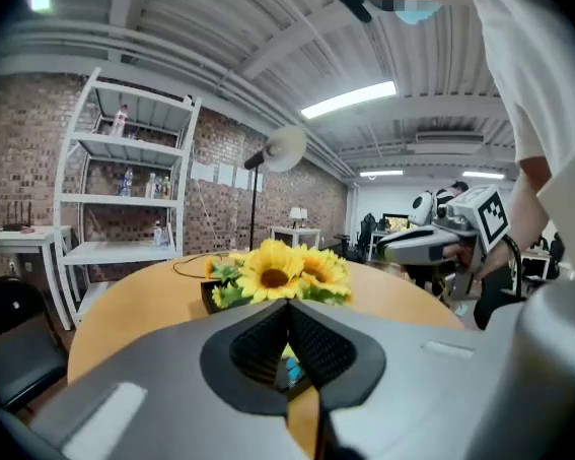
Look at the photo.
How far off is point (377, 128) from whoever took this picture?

About 2.57 m from the camera.

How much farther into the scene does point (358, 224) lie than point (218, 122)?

Something like 3.53 m.

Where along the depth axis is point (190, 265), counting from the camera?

It's 0.55 m away.

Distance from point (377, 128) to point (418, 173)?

Around 2.54 m, point to point.

